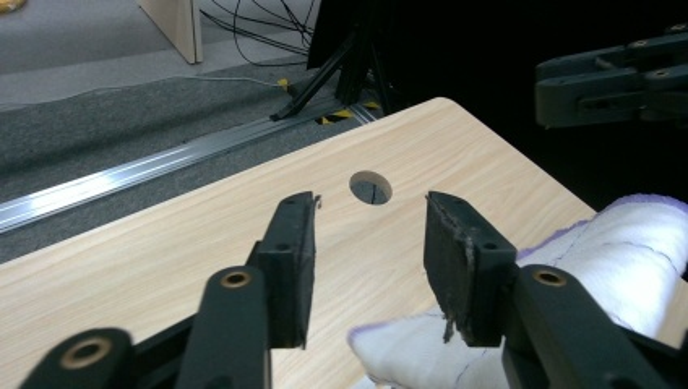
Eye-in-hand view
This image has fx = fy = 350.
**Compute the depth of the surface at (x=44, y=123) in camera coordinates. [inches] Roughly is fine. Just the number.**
43

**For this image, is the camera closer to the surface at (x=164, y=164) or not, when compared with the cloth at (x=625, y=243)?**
No.

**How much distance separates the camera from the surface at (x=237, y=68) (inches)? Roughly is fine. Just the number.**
60

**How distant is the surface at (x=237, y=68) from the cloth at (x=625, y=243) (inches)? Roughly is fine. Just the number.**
63

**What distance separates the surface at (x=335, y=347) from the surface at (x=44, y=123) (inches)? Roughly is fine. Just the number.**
51

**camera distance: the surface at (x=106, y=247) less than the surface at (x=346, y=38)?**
Yes.

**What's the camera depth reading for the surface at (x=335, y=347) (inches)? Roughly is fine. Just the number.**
11

